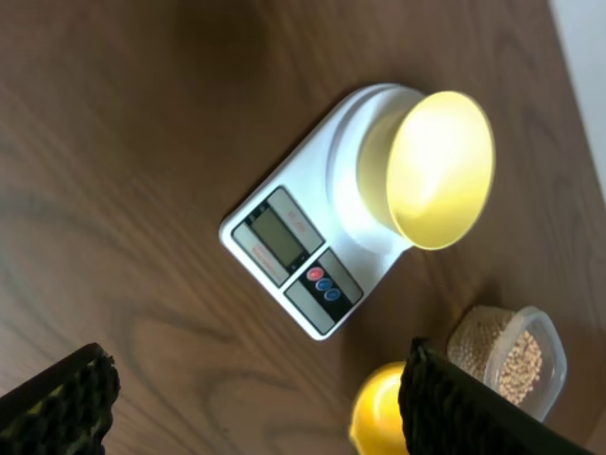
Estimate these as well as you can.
[request] If the red button at pixel [316, 272] slid straight toward the gripper, which way would it move across this image, right or left?
[reply] Left
[request] Measuring the red button at pixel [316, 272]'s sideways offset from the gripper along the camera's right-to-left axis, is it positive or negative?
[reply] Negative
